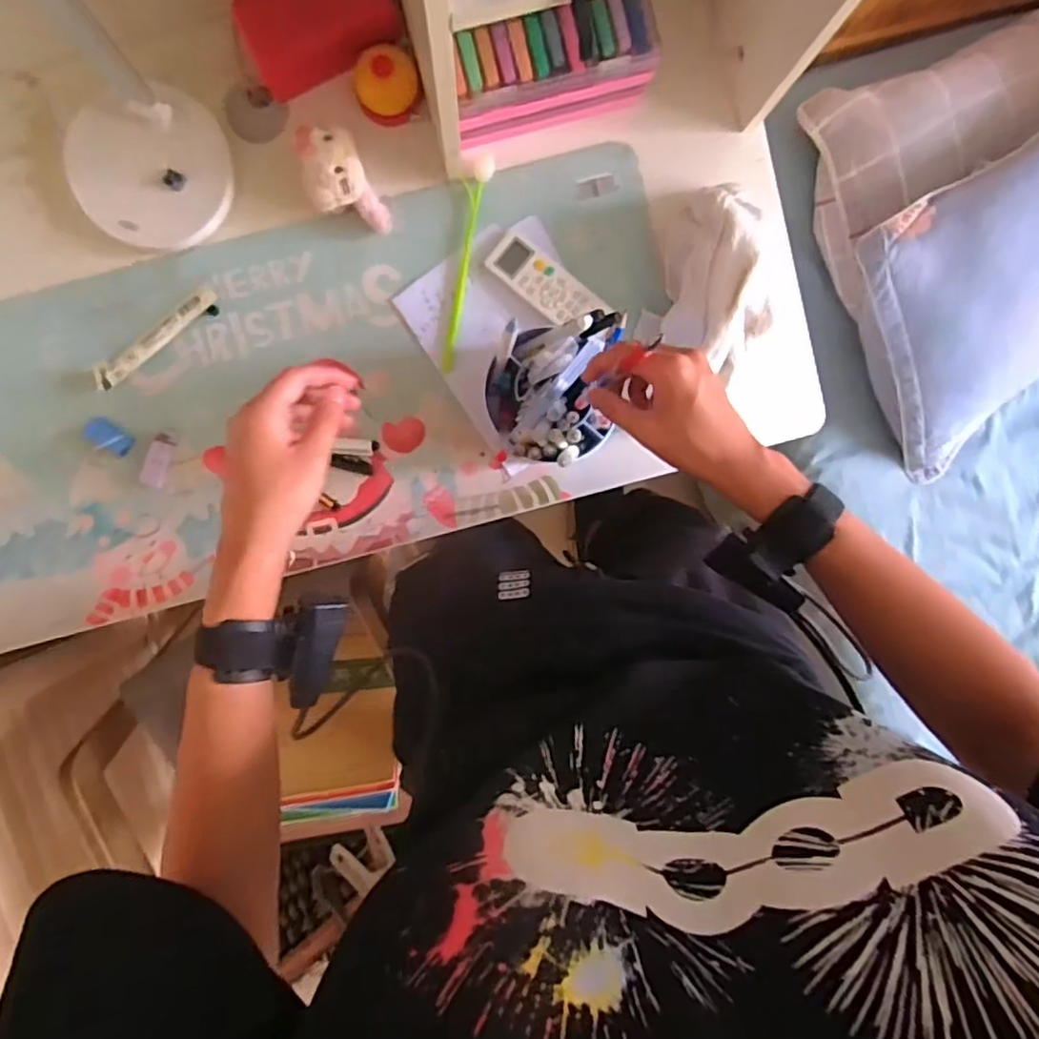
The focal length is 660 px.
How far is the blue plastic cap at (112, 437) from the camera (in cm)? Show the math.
Opposite edges: (85, 424), (130, 451)
True size ≈ 5.1 cm
Size in pixels = √((130 - 85)² + (451 - 424)²) = 52 px
Depth = focal length · true size / size in pixels = 660 · 5.1 / 52 = 64.7 cm
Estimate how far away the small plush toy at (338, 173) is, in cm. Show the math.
Opposite edges: (324, 128), (378, 233)
True size ≈ 10.8 cm
Size in pixels = √((378 - 324)² + (233 - 128)²) = 118 px
Depth = focal length · true size / size in pixels = 660 · 10.8 / 118 = 60.4 cm
